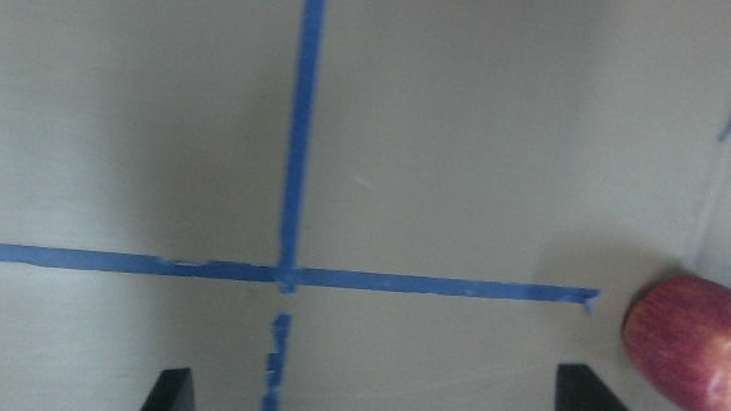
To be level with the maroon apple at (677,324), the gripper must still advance 15.9 cm.
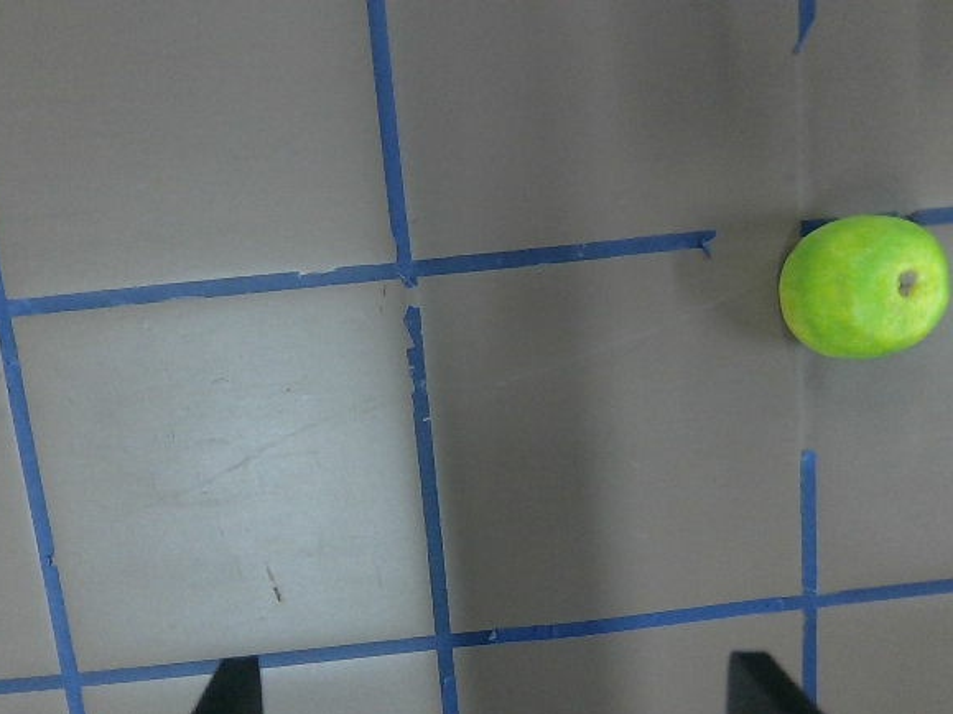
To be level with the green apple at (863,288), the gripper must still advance 25.3 cm.
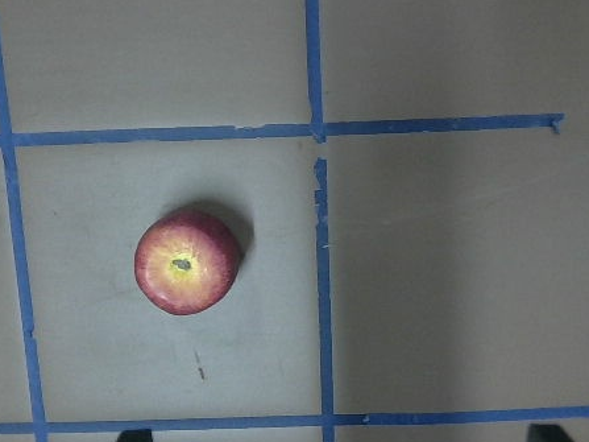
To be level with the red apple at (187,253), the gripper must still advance 26.0 cm.
